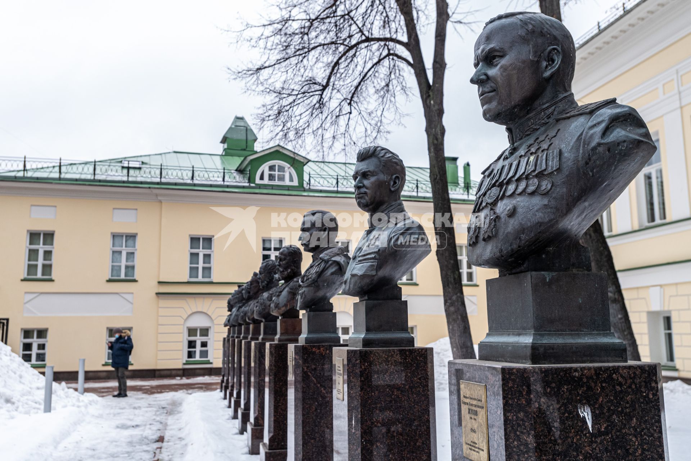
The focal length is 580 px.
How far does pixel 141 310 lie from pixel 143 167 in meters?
5.48

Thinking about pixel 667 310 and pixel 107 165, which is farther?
pixel 107 165

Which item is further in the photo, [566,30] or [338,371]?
[338,371]

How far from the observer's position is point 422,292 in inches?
840

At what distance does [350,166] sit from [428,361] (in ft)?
69.5

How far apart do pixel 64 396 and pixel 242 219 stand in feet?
34.6

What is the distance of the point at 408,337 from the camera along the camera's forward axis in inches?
148

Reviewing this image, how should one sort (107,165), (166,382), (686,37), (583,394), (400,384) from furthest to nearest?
(107,165), (166,382), (686,37), (400,384), (583,394)

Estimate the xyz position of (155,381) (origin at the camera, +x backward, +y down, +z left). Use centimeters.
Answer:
(-1723, 449, 564)

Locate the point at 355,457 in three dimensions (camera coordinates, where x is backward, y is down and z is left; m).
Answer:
(-3.49, 1.36, -0.06)

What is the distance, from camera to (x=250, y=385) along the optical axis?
8312 millimetres

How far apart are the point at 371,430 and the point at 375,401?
6.6 inches

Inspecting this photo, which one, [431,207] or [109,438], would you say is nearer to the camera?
[109,438]

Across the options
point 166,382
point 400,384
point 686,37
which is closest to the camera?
point 400,384

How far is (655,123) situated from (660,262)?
291 cm

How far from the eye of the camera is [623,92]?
13.0 m

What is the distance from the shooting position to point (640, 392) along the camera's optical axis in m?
2.02

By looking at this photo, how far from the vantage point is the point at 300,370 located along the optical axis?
4809 mm

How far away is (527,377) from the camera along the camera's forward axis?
77.7 inches

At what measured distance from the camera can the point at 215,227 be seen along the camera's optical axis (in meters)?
19.9

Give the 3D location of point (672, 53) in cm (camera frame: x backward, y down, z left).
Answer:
(-1151, -350, -648)

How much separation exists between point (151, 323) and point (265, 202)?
18.0 feet

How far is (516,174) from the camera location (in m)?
2.24
